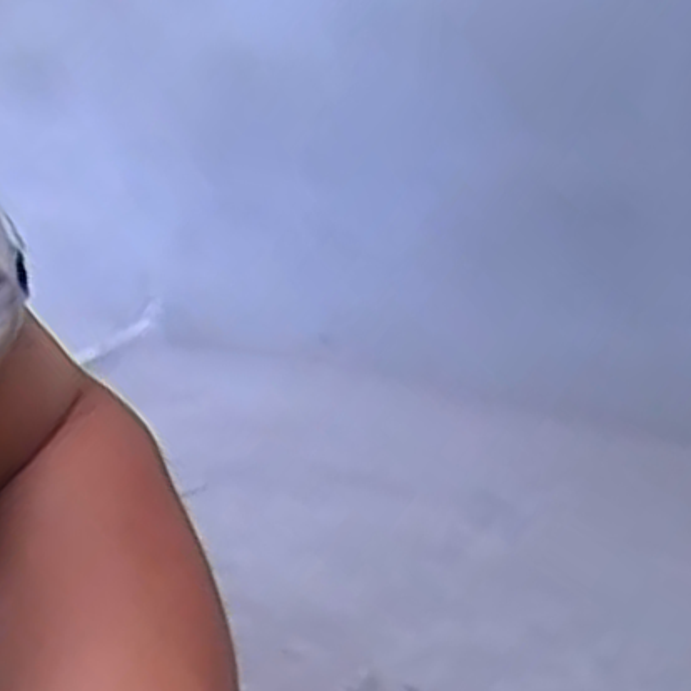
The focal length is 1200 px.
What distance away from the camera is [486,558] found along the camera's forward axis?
1.020 m

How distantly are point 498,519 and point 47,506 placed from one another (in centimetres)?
78.5

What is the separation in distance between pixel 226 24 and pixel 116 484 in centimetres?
117.4

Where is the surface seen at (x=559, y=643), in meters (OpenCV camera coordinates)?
(0.158, 0.219, 0.866)

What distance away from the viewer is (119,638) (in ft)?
1.049

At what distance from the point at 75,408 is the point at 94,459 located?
17 mm

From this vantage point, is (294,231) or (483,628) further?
(294,231)

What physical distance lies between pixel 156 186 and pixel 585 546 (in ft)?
2.652

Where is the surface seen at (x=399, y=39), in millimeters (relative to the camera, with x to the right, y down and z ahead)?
(57, -319, 1292)

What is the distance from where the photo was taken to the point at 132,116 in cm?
156.4

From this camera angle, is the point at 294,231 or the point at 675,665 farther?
the point at 294,231

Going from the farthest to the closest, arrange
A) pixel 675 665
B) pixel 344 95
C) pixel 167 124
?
1. pixel 167 124
2. pixel 344 95
3. pixel 675 665

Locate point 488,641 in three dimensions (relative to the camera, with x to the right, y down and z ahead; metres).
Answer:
(0.106, 0.219, 0.874)

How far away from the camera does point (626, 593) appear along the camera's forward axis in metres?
0.955

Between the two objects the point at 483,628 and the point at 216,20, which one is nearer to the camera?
the point at 483,628

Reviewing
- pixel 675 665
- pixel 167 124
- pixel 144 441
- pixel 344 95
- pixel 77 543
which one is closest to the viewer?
pixel 77 543

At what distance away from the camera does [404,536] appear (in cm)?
113.2

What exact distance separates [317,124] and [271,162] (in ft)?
0.324

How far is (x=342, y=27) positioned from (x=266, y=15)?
11.6 centimetres

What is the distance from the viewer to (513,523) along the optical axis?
1083 millimetres

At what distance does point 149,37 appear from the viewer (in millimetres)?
1512

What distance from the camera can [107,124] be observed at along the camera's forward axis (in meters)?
1.581

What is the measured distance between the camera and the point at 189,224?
1601 millimetres
